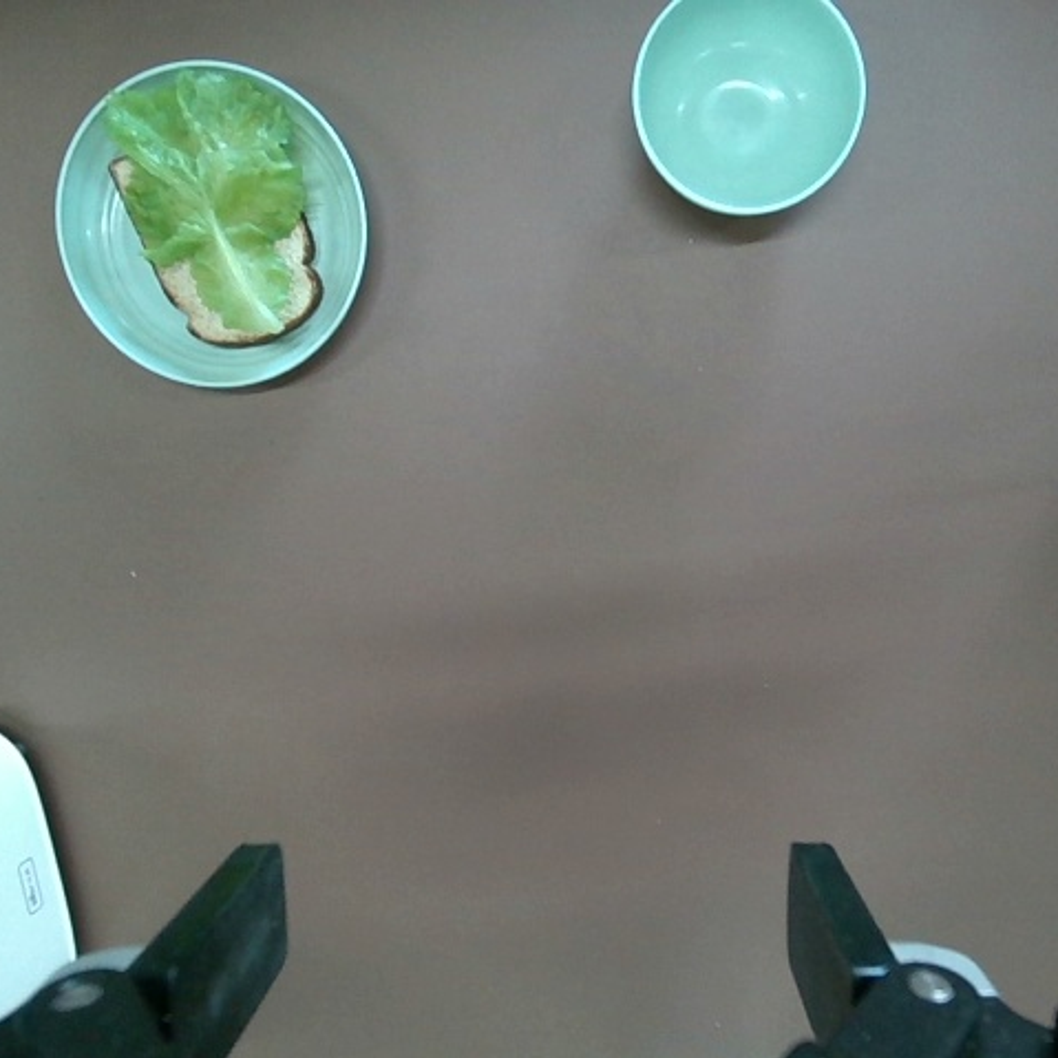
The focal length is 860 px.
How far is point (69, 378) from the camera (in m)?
0.577
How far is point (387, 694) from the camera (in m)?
0.603
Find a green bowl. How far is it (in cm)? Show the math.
Pixel: (749, 100)
Edge pixels: (632, 109), (864, 109)
Size in pixels = 864 - 632 = 232 px
Physical size: about 13.8 cm
Depth = focal length * physical size / size in pixels = 860 * 13.8 / 232 = 51.2 cm
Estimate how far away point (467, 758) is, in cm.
60.8
